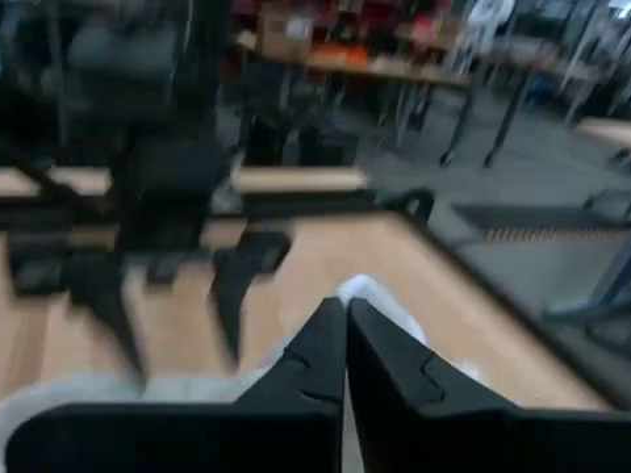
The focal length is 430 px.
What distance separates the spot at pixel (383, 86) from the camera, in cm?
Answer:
432.4 cm
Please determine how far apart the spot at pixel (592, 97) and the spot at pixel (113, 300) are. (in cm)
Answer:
603.2 cm
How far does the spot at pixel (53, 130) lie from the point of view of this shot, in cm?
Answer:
236.0 cm
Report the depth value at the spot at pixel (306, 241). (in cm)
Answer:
63.9 cm
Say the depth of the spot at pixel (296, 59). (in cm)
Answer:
272.9 cm
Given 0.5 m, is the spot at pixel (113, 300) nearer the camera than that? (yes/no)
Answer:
yes
